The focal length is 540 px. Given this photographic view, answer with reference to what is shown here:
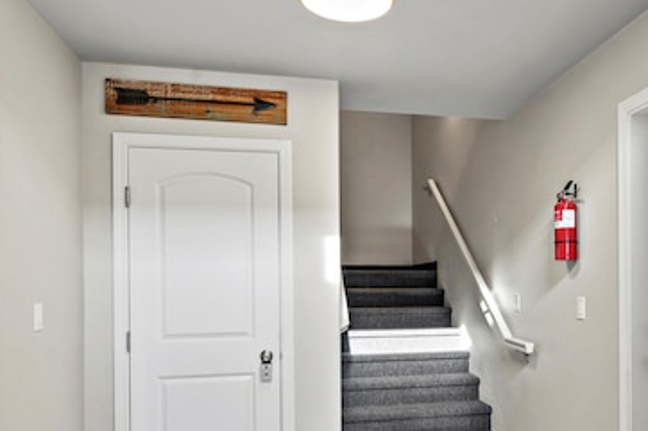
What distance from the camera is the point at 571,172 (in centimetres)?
278

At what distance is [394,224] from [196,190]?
367 centimetres

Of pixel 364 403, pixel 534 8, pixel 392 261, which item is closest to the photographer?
pixel 534 8

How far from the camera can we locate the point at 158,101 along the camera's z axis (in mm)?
3199

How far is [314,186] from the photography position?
3205mm

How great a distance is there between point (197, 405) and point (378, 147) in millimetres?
4256

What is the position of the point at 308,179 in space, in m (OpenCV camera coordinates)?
(-0.07, -0.20, 3.21)

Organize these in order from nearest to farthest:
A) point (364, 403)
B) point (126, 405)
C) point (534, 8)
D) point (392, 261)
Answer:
point (534, 8) < point (126, 405) < point (364, 403) < point (392, 261)

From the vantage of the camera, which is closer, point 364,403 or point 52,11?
point 52,11

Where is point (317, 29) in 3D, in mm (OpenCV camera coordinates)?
(-7, -838, 2615)

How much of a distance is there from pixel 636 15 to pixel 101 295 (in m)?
2.94

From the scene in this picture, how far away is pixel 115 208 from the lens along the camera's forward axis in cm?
312

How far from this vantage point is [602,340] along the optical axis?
2.38m

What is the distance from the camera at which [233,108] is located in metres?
3.22

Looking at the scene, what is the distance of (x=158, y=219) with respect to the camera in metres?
3.14

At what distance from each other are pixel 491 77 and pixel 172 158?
5.96 feet

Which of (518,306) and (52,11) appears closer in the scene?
(52,11)

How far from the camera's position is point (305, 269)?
3.15 meters

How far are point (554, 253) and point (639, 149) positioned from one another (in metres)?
0.80

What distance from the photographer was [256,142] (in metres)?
3.19

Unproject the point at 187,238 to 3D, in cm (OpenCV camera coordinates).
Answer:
(-72, 14, 313)

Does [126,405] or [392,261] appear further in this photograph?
[392,261]

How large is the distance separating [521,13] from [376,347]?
113 inches
